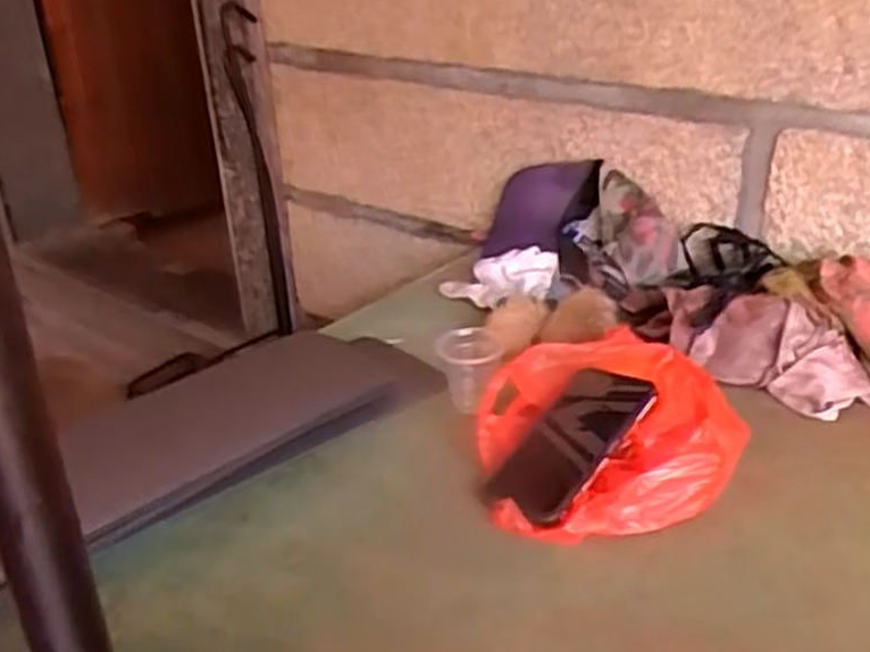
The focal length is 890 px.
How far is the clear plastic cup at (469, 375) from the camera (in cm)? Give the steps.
Edge pixels: (469, 327), (469, 414)
Physical size ≈ 8.2 cm
Size in the image = 414 - 327 = 87 px
Depth = focal length · physical size / size in the image = 890 · 8.2 / 87 = 83.9 cm
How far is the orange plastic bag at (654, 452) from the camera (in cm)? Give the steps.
Edge pixels: (475, 435), (750, 435)
Physical size ≈ 23.0 cm
Size in the image = 750 - 475 = 275 px
Depth = focal length · physical size / size in the image = 890 · 23.0 / 275 = 74.4 cm
